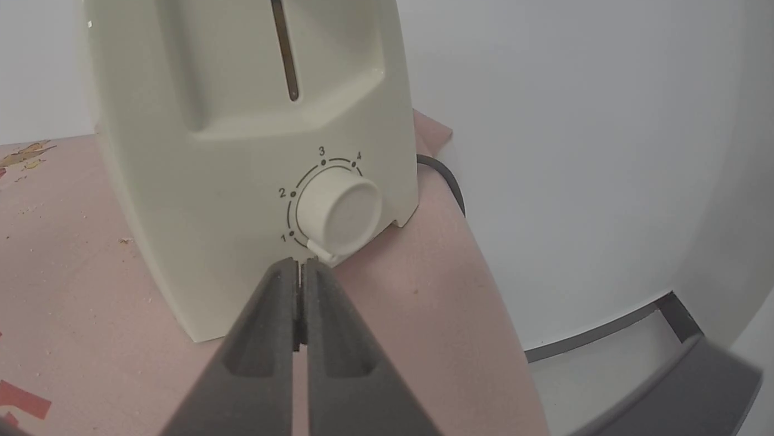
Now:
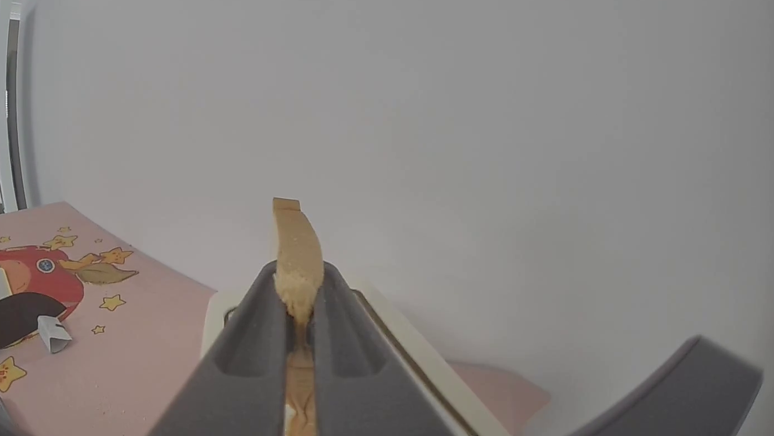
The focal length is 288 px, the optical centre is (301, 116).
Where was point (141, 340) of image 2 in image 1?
[61, 168]
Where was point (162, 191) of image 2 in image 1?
[64, 54]
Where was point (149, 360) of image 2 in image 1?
[68, 174]
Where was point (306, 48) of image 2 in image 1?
out of view
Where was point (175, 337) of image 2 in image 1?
[92, 157]
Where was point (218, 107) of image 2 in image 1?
out of view
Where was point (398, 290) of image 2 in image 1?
hidden
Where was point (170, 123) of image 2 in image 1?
out of view
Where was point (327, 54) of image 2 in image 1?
out of view
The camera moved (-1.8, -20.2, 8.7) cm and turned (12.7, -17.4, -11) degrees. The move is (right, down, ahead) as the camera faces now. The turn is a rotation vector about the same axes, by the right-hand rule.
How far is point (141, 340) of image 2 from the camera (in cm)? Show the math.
In image 1: (61, 168)
Lens distortion: too large to triangulate
Depth ~ 28.9 cm
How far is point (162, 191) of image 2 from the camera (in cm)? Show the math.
In image 1: (64, 54)
Lens distortion: too large to triangulate
Depth ~ 46.8 cm
